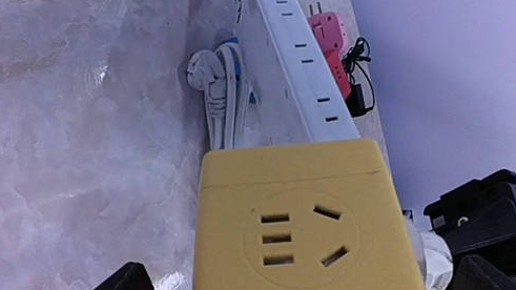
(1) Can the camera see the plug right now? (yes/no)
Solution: Yes.
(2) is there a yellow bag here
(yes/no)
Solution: No.
